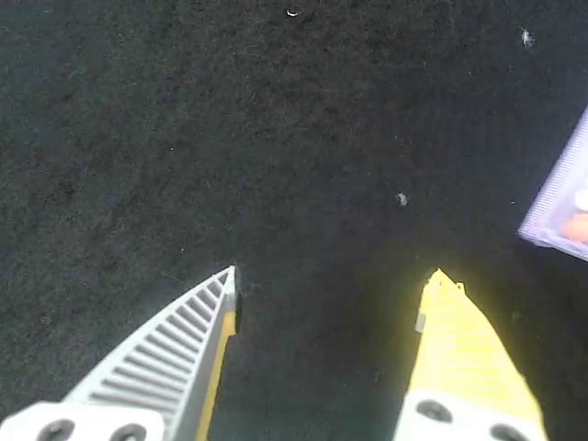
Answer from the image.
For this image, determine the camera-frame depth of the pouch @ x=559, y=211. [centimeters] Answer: 22.0 cm
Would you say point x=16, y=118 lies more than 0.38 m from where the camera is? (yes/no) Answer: no
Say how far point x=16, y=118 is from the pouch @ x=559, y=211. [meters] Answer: 0.302 m
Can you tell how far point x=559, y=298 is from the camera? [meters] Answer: 0.214 m
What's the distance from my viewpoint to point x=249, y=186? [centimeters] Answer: 22.9 cm
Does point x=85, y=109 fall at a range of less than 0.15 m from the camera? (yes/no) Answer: no
